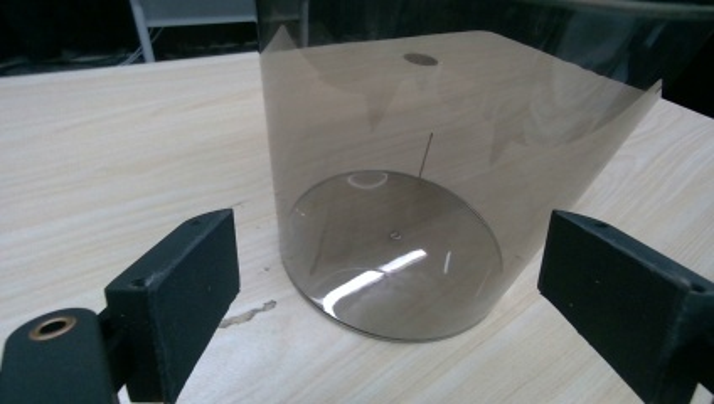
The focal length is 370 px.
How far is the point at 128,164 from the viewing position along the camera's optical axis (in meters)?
0.259

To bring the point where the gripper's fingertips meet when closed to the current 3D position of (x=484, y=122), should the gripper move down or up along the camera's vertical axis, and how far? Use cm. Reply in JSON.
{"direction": "up", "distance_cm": 3.0}

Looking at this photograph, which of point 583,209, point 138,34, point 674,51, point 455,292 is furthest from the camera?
point 138,34

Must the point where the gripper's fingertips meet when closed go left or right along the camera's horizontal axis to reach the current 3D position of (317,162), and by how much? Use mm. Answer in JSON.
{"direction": "left", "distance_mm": 23}

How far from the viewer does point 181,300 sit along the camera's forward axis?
6.9 centimetres

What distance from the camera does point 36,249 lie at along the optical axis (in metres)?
0.196

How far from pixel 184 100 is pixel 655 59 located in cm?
34.3

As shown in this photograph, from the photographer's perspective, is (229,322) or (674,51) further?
(229,322)

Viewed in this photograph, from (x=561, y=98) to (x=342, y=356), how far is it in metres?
0.141

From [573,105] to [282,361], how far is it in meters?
0.154

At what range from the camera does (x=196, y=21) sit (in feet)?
5.526

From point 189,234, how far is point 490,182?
0.088 meters

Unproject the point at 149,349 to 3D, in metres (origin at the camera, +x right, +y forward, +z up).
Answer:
(-0.035, 0.062, -0.025)

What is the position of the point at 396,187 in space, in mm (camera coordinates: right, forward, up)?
(13, 119, 5)

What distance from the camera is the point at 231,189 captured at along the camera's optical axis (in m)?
0.252

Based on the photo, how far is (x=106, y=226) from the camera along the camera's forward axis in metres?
0.214

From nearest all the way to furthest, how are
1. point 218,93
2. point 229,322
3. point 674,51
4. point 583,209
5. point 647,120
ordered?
point 674,51 < point 229,322 < point 583,209 < point 218,93 < point 647,120

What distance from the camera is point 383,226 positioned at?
0.428 ft

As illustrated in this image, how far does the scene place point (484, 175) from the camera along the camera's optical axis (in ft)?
0.376

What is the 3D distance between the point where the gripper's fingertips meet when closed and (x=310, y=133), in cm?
3.9

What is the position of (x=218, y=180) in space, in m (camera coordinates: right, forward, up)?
(-0.098, 0.256, 0.015)

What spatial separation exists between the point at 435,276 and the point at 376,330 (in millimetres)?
49

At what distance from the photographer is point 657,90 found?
0.350 feet

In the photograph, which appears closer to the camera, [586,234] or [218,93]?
[586,234]

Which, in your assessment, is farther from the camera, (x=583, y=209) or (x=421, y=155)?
(x=583, y=209)

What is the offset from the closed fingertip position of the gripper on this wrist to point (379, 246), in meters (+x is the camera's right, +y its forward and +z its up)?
(-0.001, 0.024, -0.009)

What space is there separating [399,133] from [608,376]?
174mm
